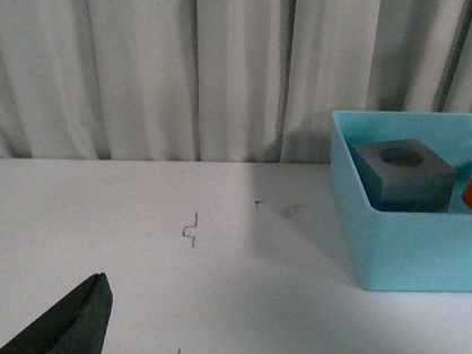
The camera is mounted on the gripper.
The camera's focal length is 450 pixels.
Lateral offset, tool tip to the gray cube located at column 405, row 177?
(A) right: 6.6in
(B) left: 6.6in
A
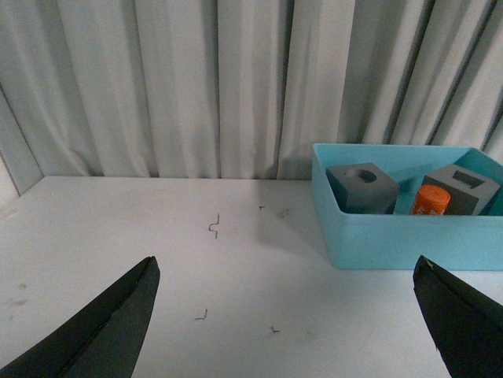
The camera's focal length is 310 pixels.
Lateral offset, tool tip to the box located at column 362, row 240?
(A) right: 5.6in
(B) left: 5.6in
A
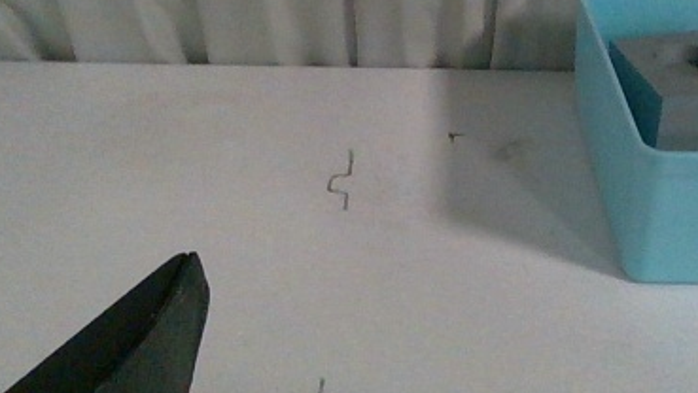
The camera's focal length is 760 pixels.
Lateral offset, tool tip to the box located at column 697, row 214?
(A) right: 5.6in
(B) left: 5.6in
A
